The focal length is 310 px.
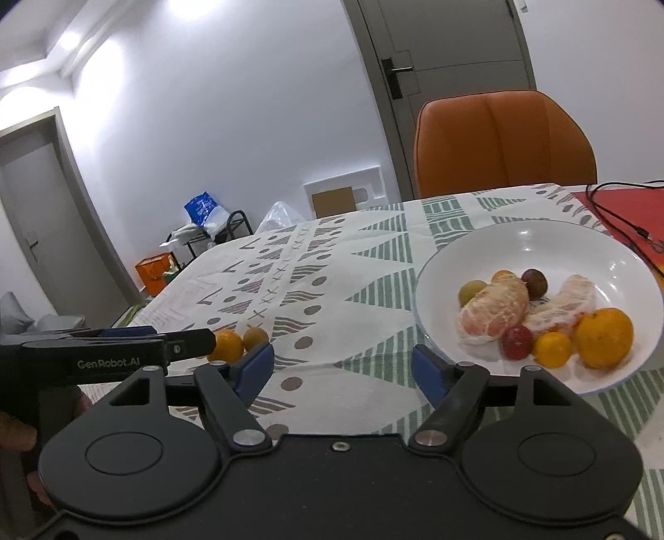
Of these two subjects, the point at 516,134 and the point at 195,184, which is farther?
the point at 195,184

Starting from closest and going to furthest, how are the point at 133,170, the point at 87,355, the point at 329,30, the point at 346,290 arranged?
the point at 87,355
the point at 346,290
the point at 329,30
the point at 133,170

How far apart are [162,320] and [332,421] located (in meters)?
0.327

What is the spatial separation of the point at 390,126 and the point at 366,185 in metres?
0.366

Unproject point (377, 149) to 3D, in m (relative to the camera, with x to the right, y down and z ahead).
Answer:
(0.199, -0.686, 1.599)

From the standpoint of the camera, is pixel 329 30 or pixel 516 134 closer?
pixel 516 134

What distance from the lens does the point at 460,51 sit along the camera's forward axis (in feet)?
3.924

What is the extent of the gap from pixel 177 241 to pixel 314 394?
2056mm

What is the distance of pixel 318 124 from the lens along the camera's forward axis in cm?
158.3

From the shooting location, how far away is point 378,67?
1.344 m

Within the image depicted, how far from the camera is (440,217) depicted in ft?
1.346

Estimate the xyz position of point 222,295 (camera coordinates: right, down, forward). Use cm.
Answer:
(-16.4, 2.8, 40.5)

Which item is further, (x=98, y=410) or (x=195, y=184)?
(x=195, y=184)

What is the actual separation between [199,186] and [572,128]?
2.102 meters

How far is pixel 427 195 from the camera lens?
2.089 ft

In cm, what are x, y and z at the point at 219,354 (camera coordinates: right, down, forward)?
(-11.2, 7.4, 26.4)

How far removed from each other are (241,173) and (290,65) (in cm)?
75.2

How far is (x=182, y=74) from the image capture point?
59.43 inches

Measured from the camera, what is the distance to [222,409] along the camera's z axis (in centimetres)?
6.5

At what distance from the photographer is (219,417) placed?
2.43 inches

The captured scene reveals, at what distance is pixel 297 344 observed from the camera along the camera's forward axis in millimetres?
281

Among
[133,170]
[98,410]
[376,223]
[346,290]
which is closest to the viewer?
[98,410]

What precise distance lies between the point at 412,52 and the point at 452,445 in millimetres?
1717
